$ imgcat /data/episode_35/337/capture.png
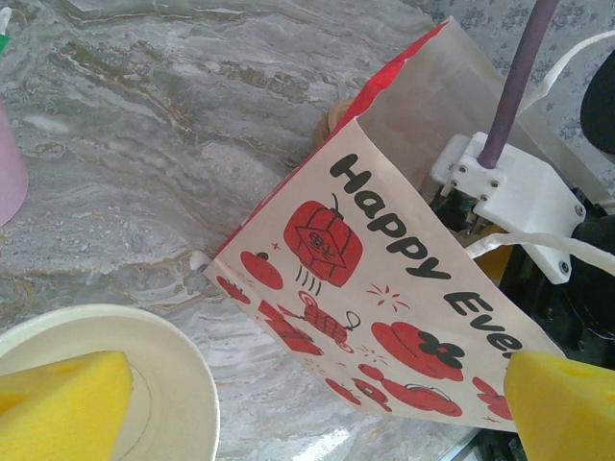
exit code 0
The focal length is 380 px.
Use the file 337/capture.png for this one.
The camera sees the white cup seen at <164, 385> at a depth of 20 cm.
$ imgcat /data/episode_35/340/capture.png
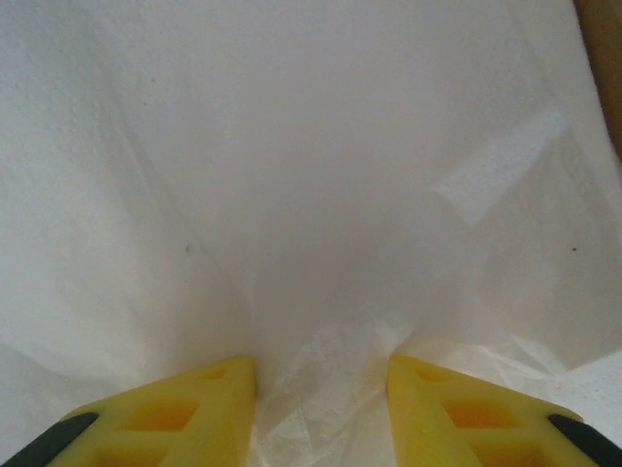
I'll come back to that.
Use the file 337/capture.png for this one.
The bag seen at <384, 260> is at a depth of 17 cm.
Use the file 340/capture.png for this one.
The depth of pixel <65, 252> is 8 cm.
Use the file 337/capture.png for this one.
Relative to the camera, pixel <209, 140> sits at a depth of 41 cm.
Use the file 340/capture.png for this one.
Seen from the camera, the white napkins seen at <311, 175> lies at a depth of 8 cm.
